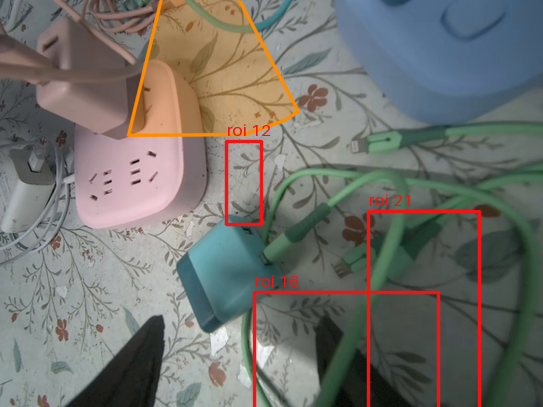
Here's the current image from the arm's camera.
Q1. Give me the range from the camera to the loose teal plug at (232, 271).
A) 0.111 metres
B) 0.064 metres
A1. A

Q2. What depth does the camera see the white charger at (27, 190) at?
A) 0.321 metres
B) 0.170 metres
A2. B

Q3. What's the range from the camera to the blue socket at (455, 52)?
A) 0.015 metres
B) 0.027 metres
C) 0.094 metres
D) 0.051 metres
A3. C

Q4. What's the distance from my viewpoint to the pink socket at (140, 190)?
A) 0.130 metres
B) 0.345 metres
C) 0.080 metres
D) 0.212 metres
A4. A

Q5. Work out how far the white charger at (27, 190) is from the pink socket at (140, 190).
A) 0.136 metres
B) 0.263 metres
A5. A

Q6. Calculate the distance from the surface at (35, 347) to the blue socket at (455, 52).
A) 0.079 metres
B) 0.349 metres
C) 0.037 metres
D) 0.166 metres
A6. B

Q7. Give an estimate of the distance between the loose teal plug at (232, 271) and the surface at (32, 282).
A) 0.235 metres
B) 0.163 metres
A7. A

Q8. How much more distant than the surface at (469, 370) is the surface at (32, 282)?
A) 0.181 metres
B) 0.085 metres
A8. B

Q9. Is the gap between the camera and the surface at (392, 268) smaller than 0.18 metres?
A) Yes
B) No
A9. A

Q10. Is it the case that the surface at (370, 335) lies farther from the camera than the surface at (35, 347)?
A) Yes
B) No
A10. B

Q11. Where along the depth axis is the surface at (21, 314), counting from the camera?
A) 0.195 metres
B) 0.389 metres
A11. A

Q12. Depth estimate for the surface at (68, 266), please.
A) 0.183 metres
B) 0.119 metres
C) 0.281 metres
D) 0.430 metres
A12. A

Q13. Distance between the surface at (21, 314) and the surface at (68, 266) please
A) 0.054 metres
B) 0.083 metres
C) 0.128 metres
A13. B

